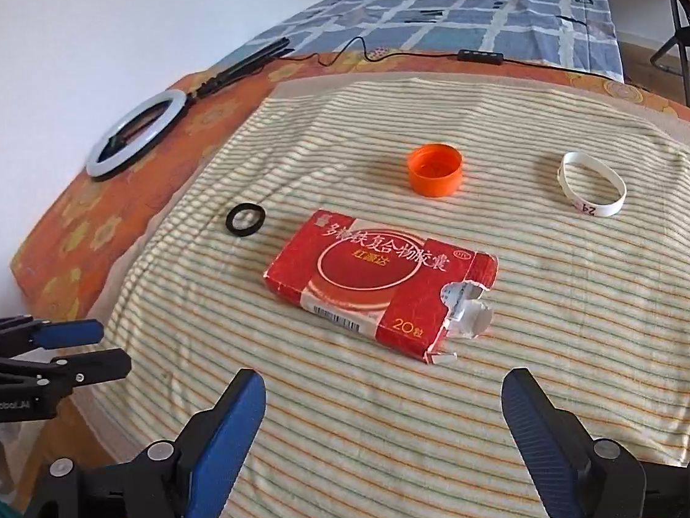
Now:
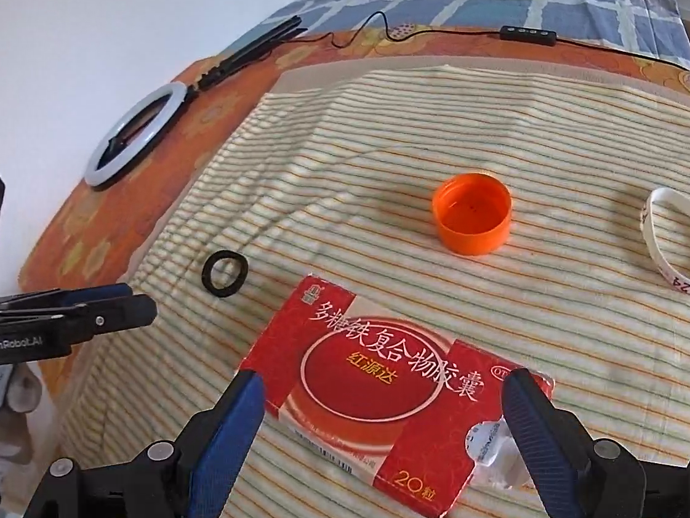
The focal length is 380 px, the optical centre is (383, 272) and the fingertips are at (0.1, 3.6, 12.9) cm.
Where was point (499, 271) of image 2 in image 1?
[455, 205]
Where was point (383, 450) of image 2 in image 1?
[383, 306]
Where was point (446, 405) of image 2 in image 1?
[425, 274]
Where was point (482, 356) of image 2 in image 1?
[447, 246]
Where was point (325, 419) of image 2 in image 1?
[338, 292]
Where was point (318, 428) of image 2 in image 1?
[333, 299]
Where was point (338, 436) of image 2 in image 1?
[348, 302]
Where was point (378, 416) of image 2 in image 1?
[377, 285]
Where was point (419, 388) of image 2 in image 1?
[405, 266]
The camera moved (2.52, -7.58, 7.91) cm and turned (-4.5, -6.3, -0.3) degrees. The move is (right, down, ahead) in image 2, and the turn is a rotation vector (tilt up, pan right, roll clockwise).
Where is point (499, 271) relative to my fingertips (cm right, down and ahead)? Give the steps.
In image 1: (455, 205)
Lens distortion: small
Without the rotation = (455, 205) rotated by (4.5, 6.3, 0.3) degrees = (502, 172)
Shift in y = 172 - 271 = -99 px
Pixels from centre = 172 - 272 = -100 px
Depth = (focal length · move down - pixels from centre · move ahead) / shift = (380 · (-7.58) - (-100) · 7.91) / (-99) = (-2880.4 - (-791)) / (-99) = -2089.4 / (-99) = 21.1 cm
Right of the camera ≈ 6.6 cm
Down from the camera ≈ -0.1 cm
Offset = (right, down, depth) - fingertips = (6.6, -0.1, 21.1) - (0.1, 3.6, 12.9) = (6.5, -3.7, 8.2) cm
Would the fingertips close on that exact spot? no
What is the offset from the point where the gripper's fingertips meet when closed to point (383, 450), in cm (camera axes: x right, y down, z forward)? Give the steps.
In image 1: (383, 306)
Lens distortion: too large to triangulate
Depth by eye ≈ 15.5 cm
Right of the camera ≈ 0.0 cm
Down from the camera ≈ 7.9 cm
Offset = (right, down, depth) - fingertips = (0.0, 7.9, 15.5) - (0.1, 3.6, 12.9) = (-0.1, 4.3, 2.6) cm
Would the fingertips close on that exact spot? no
